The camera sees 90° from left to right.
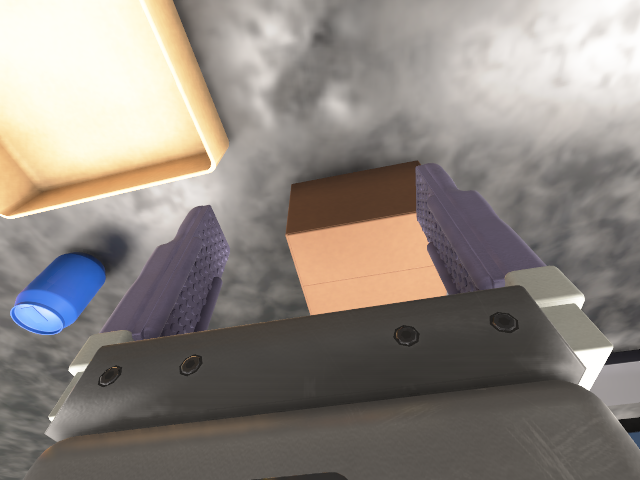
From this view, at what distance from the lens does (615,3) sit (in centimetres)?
26.4

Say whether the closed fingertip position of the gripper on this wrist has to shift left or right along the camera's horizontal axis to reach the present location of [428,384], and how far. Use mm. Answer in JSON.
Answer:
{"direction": "right", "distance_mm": 20}

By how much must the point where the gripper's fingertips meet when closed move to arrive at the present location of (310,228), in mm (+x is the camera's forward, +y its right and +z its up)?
(118, -6, -4)

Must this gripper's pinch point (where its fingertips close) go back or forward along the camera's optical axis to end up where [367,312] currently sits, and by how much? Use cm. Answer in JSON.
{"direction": "back", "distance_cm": 8.7}

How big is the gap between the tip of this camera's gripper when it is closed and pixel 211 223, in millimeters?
49

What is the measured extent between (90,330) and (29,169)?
0.269 m

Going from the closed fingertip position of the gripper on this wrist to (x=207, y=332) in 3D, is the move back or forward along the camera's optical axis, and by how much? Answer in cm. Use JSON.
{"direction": "back", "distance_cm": 8.2}

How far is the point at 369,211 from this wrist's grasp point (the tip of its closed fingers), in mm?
130

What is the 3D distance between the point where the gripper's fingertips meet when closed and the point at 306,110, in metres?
0.191

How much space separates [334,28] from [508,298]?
0.283m

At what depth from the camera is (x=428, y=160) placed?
1.115ft

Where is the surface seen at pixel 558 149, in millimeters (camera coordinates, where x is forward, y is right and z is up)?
(336, 252, 96)

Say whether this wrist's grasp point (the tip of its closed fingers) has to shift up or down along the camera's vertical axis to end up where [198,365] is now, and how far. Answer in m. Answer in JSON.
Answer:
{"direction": "down", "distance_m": 0.039}

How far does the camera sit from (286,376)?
0.190ft

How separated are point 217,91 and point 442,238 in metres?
0.267

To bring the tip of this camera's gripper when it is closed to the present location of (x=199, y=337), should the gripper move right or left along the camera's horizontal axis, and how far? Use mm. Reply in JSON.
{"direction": "left", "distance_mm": 24}

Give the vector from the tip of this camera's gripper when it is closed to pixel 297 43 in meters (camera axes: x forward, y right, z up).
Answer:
(0.123, -0.017, 0.157)

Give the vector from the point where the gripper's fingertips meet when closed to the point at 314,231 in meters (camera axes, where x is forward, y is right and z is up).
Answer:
(0.115, -0.003, -0.007)

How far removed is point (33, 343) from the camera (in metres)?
0.503

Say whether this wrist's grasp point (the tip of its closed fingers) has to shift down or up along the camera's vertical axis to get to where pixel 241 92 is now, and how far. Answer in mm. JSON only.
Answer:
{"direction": "up", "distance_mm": 124}
